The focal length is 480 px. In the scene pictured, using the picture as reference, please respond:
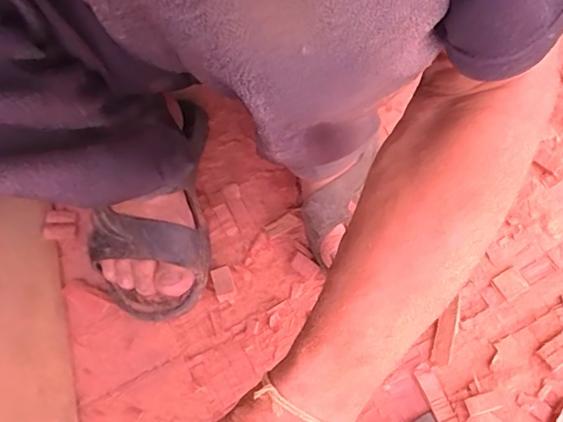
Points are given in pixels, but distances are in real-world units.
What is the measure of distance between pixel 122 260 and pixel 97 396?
0.409 feet

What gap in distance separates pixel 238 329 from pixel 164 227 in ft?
0.38

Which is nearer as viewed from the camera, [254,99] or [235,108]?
[254,99]

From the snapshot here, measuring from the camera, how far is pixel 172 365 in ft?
1.53

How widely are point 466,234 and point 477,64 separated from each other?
0.260 feet

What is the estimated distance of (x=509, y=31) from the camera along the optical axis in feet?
0.55

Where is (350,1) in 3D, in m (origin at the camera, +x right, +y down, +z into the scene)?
(0.018, -0.054, 0.125)

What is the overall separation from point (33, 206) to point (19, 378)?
0.18m

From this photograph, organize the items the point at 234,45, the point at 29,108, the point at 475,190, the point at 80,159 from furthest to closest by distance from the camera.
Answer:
the point at 80,159 → the point at 29,108 → the point at 475,190 → the point at 234,45

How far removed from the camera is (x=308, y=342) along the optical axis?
23.9 centimetres

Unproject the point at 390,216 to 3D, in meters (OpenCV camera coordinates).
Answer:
(0.056, 0.003, 0.234)

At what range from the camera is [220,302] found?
1.589 feet

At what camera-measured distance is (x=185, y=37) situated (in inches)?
5.52

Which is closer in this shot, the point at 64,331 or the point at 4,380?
the point at 4,380

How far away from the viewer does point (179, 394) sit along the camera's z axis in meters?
0.45

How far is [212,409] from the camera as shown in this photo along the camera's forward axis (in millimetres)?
440

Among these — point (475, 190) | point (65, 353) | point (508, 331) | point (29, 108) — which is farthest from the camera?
point (65, 353)

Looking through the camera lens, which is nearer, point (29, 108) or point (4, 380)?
point (29, 108)

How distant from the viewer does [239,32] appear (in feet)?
0.43

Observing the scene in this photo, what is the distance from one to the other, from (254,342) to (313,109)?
328 mm

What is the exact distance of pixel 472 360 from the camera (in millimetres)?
396

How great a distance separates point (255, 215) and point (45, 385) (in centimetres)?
23.7

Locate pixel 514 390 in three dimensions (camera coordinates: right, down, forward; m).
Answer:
(0.196, 0.151, 0.367)
